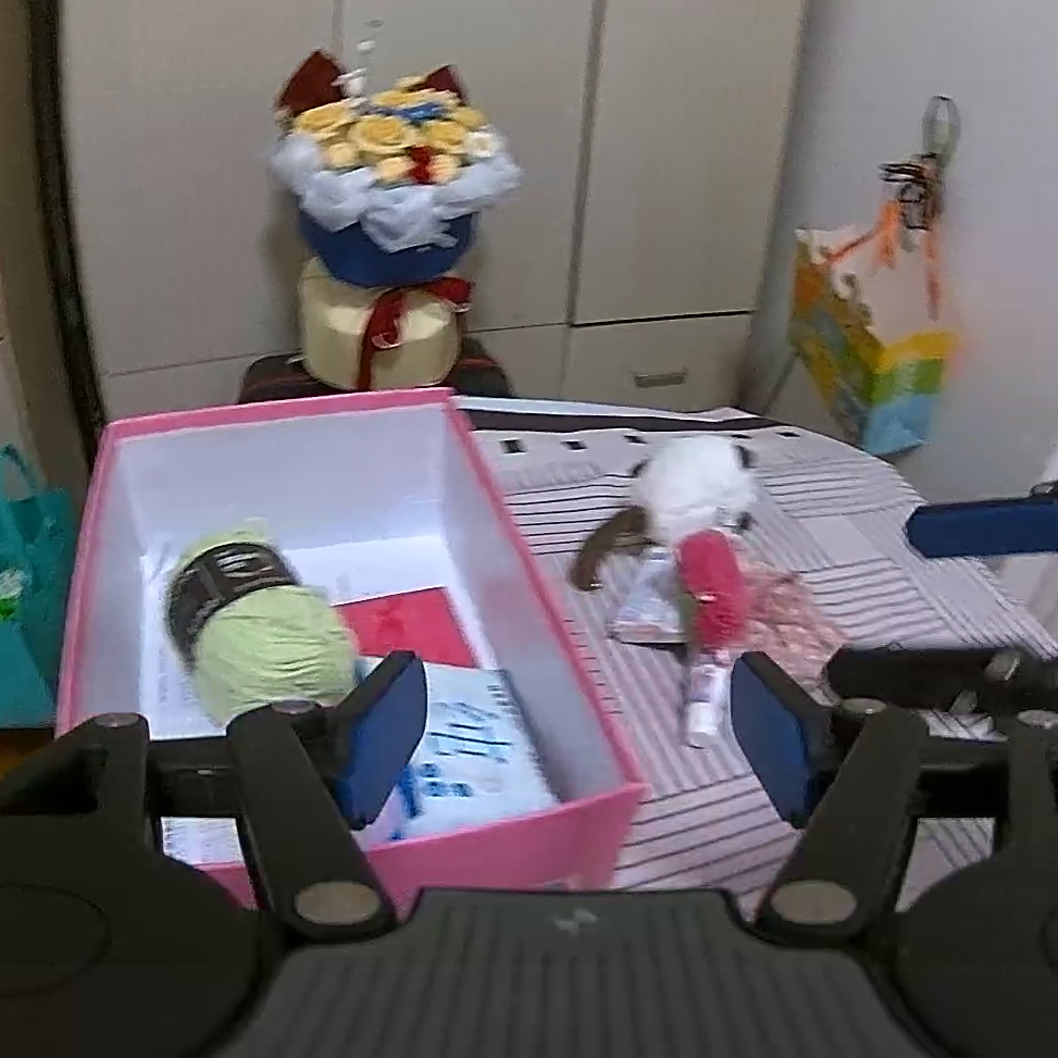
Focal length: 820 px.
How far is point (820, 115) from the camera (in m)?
1.152
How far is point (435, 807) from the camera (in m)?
0.309
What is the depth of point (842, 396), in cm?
101.5
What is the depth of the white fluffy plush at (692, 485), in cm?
54.2
